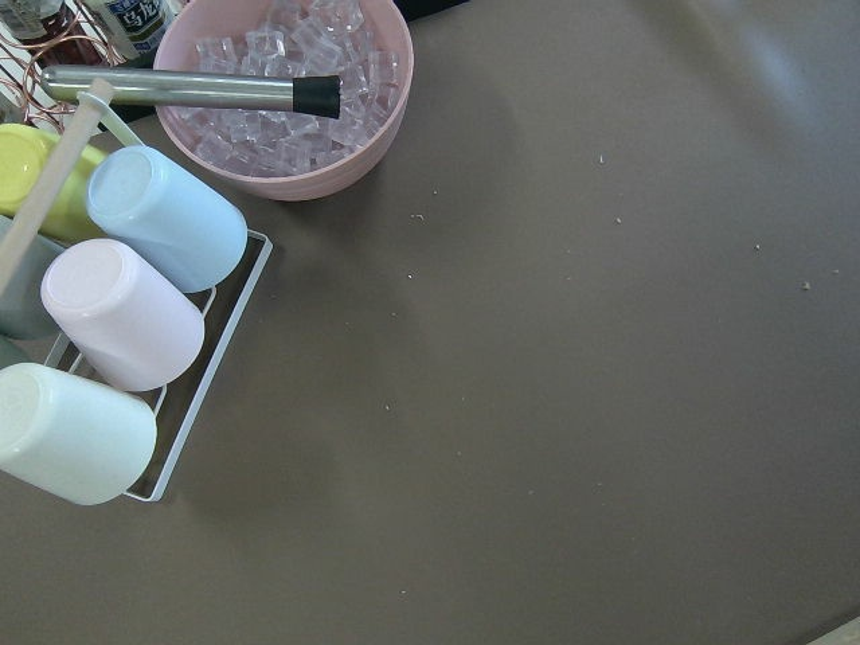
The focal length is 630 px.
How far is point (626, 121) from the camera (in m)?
0.549
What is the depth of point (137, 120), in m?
0.575
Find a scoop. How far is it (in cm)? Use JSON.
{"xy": [312, 94], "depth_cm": 46.3}
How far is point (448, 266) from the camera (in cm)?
52.0
